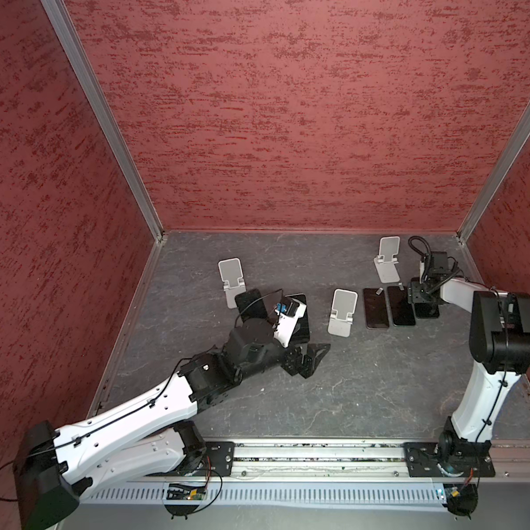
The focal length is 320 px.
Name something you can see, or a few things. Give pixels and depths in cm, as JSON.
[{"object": "purple edged dark phone", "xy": [376, 312], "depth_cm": 100.8}]
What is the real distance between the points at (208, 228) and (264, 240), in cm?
24.1
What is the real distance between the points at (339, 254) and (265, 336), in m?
0.679
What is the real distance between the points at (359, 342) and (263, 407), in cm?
32.8
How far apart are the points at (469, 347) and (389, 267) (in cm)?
54.3
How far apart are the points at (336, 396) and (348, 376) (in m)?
0.066
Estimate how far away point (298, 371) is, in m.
0.640
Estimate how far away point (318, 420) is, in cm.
81.7
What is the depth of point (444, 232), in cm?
126.6
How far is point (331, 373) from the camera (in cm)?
89.3
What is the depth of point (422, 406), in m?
0.841
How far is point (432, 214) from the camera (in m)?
1.203
